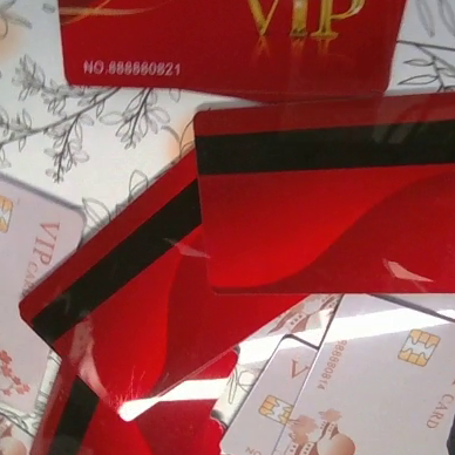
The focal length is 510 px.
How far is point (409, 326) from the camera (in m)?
0.15
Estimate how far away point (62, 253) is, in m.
0.16
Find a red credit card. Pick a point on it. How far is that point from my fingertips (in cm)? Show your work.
Where the fingertips would meet: pixel (224, 426), depth ≈ 9.5 cm
Red credit card: pixel (366, 190), depth ≈ 13.5 cm
Ahead = object depth - fingertip depth = 13.5 - 9.5 = 4.0 cm
Right of the fingertips ≈ 3.9 cm
Down from the fingertips ≈ -4.9 cm
Distance = √(ahead² + right² + down²) = √(4.0² + 3.9² + (-4.9)²) = 7.4 cm
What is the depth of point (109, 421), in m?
0.18
